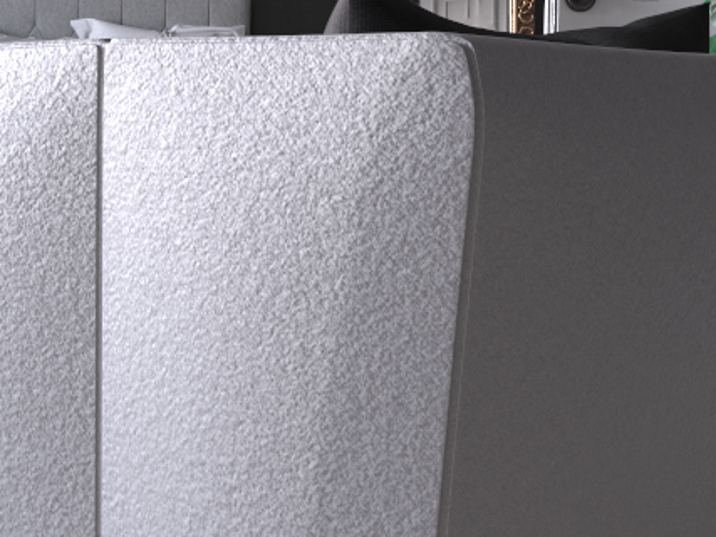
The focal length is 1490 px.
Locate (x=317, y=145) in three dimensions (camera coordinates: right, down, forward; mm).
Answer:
(-29, -89, 1072)

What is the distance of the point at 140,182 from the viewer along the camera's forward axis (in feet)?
3.92

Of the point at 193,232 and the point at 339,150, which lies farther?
the point at 193,232

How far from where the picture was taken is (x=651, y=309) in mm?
1175

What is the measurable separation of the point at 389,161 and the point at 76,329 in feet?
1.21

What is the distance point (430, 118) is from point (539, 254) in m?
0.13

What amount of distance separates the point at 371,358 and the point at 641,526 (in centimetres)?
31

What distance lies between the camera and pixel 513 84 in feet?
3.39

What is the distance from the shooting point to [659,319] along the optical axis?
119 cm

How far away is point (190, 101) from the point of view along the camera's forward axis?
1153mm

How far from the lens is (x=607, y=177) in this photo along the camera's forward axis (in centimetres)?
111

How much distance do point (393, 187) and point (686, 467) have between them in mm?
404

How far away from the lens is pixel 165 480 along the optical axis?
3.94 feet

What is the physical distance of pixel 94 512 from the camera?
1275mm

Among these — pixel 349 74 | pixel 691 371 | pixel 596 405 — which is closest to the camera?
pixel 349 74

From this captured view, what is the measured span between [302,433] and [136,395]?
0.61 feet

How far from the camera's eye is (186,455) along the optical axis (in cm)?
118

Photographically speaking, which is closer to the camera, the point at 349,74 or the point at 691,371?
the point at 349,74

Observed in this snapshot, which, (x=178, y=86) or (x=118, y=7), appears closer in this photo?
(x=178, y=86)

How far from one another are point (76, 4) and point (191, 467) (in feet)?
22.4

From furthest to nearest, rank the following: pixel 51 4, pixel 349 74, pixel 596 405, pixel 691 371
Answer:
pixel 51 4 > pixel 691 371 > pixel 596 405 > pixel 349 74

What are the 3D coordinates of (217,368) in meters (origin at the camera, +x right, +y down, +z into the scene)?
(-0.11, 0.08, 1.14)

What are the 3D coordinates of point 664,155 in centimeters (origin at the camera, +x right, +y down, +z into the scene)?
(24, -9, 117)
